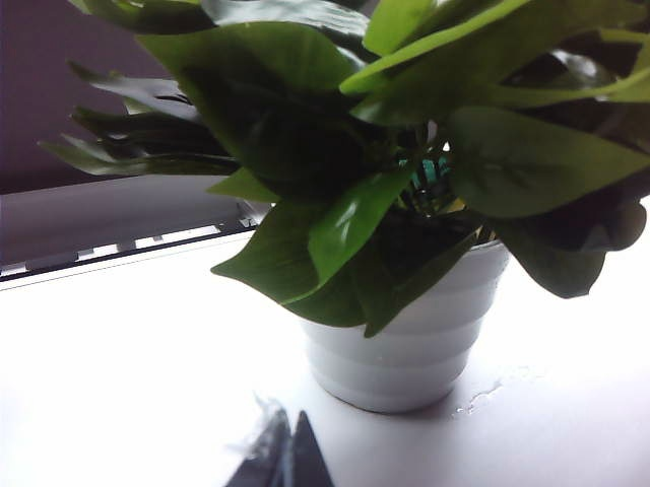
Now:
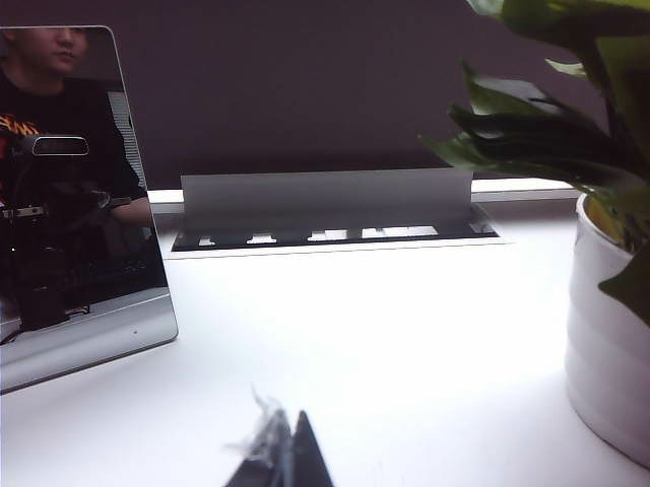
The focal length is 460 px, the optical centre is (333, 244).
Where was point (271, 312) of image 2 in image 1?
out of view
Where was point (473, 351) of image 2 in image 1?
[229, 345]
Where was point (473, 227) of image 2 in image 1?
[241, 223]
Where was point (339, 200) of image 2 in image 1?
[91, 214]
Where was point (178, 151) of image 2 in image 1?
out of view
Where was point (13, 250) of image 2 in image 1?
out of view
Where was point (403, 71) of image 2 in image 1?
[139, 72]
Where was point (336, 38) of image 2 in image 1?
[52, 39]
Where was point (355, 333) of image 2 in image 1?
[103, 356]
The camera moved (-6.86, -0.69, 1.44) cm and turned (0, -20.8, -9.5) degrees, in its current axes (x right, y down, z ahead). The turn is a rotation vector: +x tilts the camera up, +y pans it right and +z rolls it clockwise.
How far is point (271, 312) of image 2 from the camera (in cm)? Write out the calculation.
In image 1: out of view, so can't triangulate
Depth by eye ≈ 40.4 cm
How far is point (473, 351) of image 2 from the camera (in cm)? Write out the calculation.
In image 1: (229, 345)
Lens distortion: small
Without the rotation = (229, 345) rotated by (0, 20.8, 9.5) degrees = (382, 338)
Shift in x = 382 − 473 = -91 px
Pixels from centre = 382 − 333 = 49 px
Depth = (focal length × move right − pixels from centre × move ahead) ÷ shift = (460 × (-6.86) − 49 × 1.44) ÷ (-91) = (-3155.6 − 70.56) ÷ (-91) = -3226.16 ÷ (-91) = 35.5 cm
